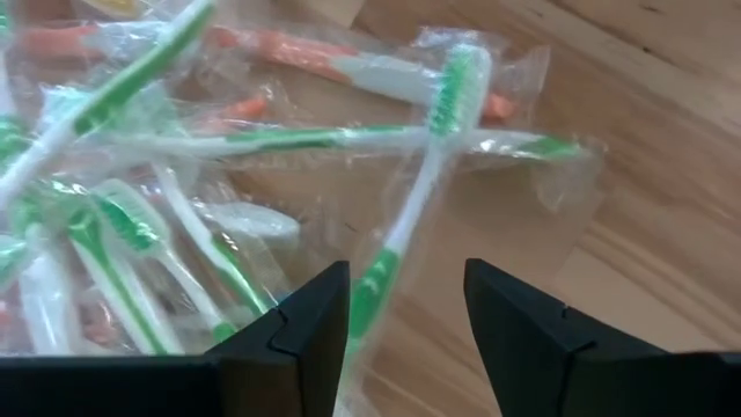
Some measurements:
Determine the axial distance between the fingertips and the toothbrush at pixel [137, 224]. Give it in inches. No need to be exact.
1 inch
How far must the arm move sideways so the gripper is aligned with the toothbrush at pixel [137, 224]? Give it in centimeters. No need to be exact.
left: 9 centimeters
